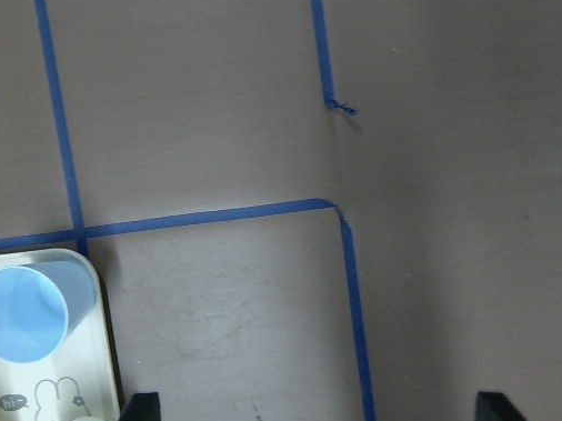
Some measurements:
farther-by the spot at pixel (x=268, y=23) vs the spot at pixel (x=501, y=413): 32.3 centimetres.
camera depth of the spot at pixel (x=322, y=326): 47.1 centimetres.
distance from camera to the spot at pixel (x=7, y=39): 46.1 centimetres.
